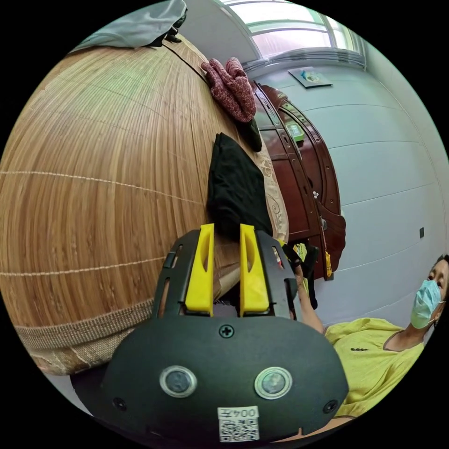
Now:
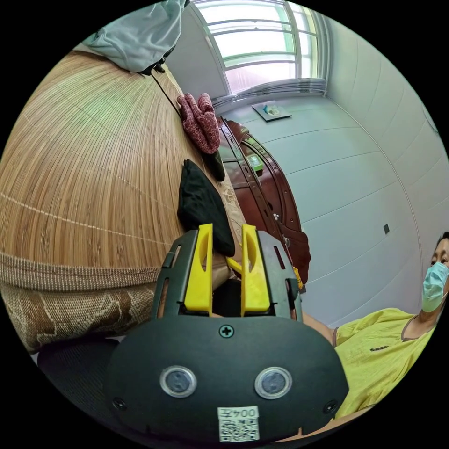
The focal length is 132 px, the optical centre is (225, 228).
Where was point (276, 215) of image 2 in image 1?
[315, 193]
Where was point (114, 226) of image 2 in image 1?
[127, 253]
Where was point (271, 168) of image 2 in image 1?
[312, 138]
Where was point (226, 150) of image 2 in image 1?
[263, 117]
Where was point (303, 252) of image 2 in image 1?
[339, 237]
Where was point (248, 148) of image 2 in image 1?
[287, 115]
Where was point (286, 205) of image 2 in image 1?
[327, 182]
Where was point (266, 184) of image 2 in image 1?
[307, 156]
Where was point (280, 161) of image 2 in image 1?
[322, 132]
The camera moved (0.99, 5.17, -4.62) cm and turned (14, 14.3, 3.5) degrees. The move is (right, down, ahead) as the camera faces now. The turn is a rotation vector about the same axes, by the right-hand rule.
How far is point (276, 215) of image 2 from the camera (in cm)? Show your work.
In image 1: (315, 193)
Lens distortion: too large to triangulate
Depth: about 134.9 cm
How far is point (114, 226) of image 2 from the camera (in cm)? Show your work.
In image 1: (127, 253)
Lens distortion: too large to triangulate
Depth: about 11.2 cm
